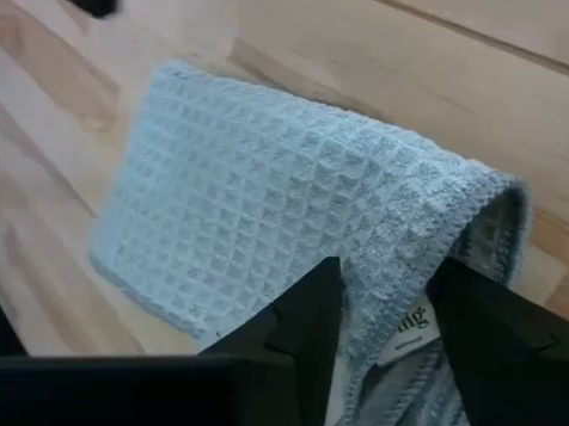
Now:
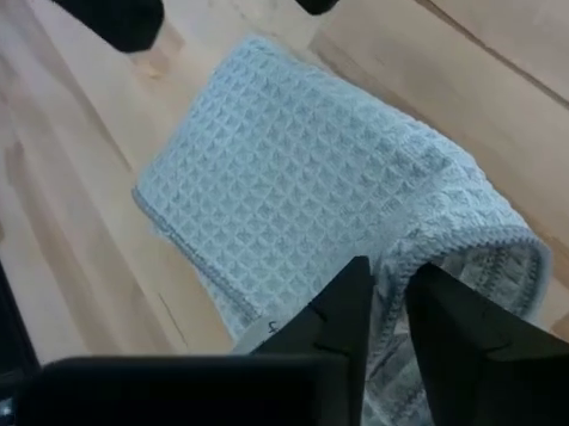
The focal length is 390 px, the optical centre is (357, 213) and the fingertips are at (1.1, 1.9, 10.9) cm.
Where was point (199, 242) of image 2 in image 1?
[151, 291]
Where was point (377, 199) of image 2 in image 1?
[318, 200]
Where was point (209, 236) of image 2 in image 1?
[160, 282]
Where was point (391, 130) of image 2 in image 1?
[317, 123]
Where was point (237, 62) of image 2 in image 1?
[155, 95]
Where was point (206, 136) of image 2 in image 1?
[135, 178]
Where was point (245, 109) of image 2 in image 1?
[169, 141]
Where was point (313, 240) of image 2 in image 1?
[264, 258]
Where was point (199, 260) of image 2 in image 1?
[156, 309]
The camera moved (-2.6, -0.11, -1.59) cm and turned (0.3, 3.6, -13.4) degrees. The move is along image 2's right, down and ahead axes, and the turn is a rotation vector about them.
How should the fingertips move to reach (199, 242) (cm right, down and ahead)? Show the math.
Match in image 1: (151, 291)
Lens distortion: small
With the camera's turn undone = (151, 291) rotated by (-0.3, -3.6, 13.4) degrees = (105, 241)
Parallax in x = 105 - 199 = -94 px
Pixels from centre = 105 - 357 = -252 px
Depth = (focal length * move right - pixels from centre * move ahead) / parallax = (390 * (-2.6) - (-252) * (-1.59)) / (-94) = (-1014 - 400.68) / (-94) = -1414.68 / (-94) = 15.0 cm
Right of the camera = (x - centre x) * depth / focal length = (199 - 357) * 15.0 / 390 = -6.1 cm
Down from the camera = (y - centre y) * depth / focal length = (242 - 213) * 15.0 / 390 = 1.1 cm
From the fingertips = (right, down, depth) - fingertips = (-6.1, 1.1, 15.0) - (1.1, 1.9, 10.9) = (-7.2, -0.8, 4.1) cm
If I closed now, would that point be between the fingertips? no
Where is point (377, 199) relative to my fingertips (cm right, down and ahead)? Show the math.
Match in image 1: (318, 200)
Lens distortion: small
With the camera's turn undone = (318, 200) rotated by (-0.3, -3.6, 13.4) degrees = (297, 190)
Parallax in x = 297 - 377 = -80 px
Pixels from centre = 297 - 357 = -60 px
Depth = (focal length * move right - pixels from centre * move ahead) / parallax = (390 * (-2.6) - (-60) * (-1.59)) / (-80) = (-1014 - 95.4) / (-80) = -1109.4 / (-80) = 13.9 cm
Right of the camera = (x - centre x) * depth / focal length = (377 - 357) * 13.9 / 390 = 0.7 cm
Down from the camera = (y - centre y) * depth / focal length = (199 - 213) * 13.9 / 390 = -0.5 cm
From the fingertips = (right, down, depth) - fingertips = (0.7, -0.5, 13.9) - (1.1, 1.9, 10.9) = (-0.4, -2.4, 3.0) cm
If I closed now, would that point be between the fingertips? no
